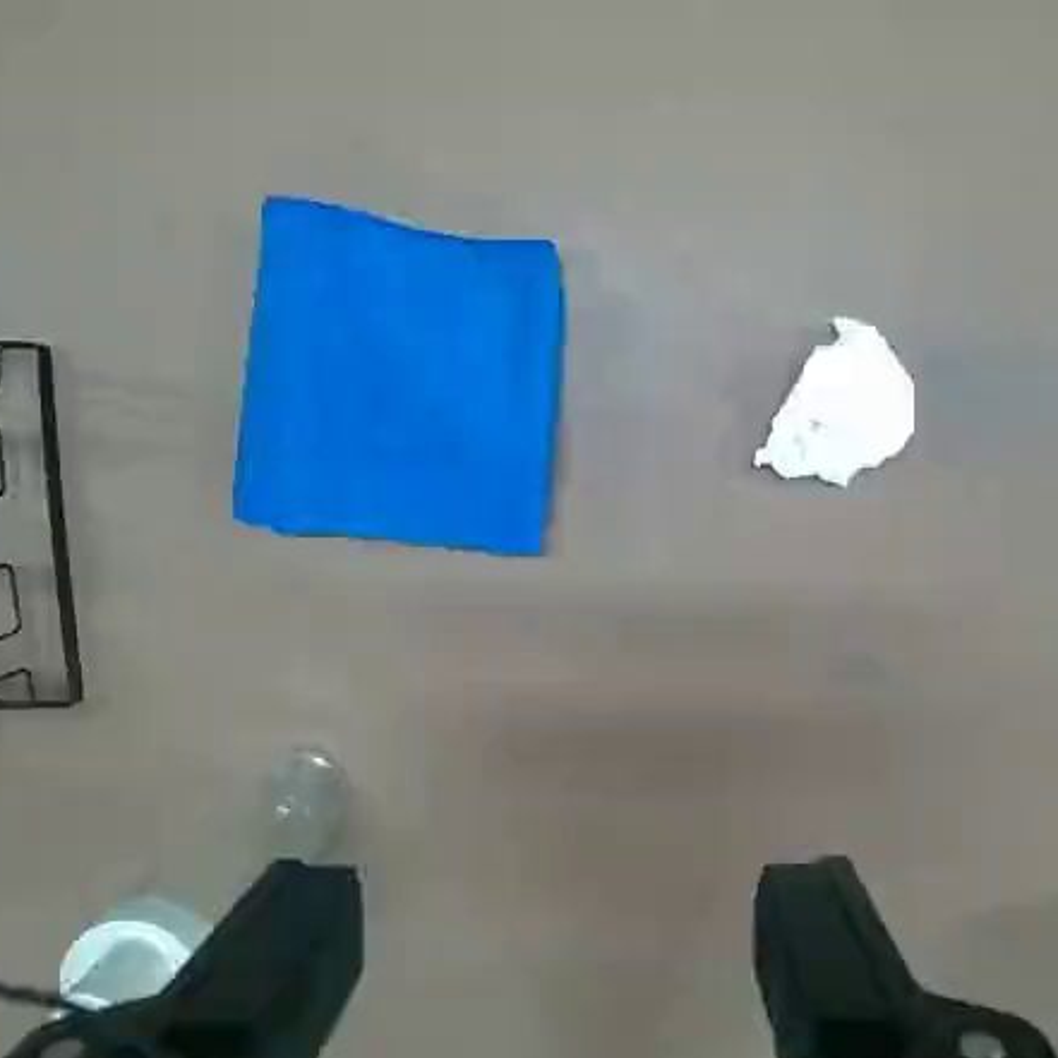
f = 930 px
- Is it a mistake to try to cover the blue cloth at (406, 346) with a cloth cut exactly to the outline of the white lumpy used tissue?
A: yes
B: no
- A
- If the white lumpy used tissue were nudged toward the picture's centre line, which way would it travel, left or right?
A: left
B: right
- A
- Suppose the blue cloth at (406, 346) exactly fills one box and the white lumpy used tissue exactly fills another. Which box holds the blue cloth at (406, 346), the bigger box or the smaller box?
A: the smaller box
B: the bigger box
- B
